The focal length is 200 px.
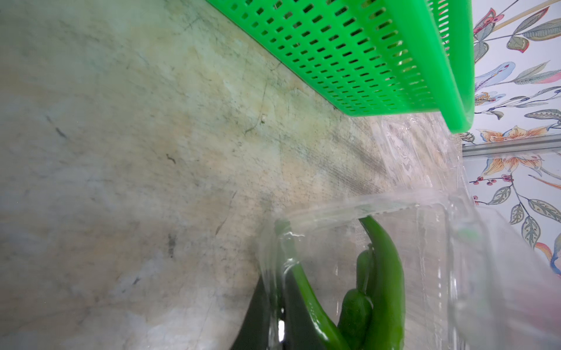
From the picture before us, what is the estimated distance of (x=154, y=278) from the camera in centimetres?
9.7

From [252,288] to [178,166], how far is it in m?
0.088

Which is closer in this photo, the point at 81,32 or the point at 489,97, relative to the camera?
the point at 81,32

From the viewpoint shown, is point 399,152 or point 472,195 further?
point 472,195

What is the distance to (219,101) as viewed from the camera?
0.412ft

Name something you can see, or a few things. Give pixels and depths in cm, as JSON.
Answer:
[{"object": "bright green perforated plastic basket", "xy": [349, 54], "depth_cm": 12.4}]

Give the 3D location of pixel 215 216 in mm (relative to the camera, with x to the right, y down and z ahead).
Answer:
(-38, 26, 119)

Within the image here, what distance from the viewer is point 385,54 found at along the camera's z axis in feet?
0.374

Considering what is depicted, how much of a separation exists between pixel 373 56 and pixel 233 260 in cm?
14.5

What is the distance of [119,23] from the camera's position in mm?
95

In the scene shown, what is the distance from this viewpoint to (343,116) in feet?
0.709

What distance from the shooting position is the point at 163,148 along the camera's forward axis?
104mm

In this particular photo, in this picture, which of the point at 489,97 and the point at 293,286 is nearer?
the point at 293,286

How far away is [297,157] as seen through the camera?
16.6cm

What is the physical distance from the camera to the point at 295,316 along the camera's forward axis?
0.215ft

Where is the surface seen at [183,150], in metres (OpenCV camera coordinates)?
(-0.053, -0.011, 0.110)

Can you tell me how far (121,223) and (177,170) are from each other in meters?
0.033

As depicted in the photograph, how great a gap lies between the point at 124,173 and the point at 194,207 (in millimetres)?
36
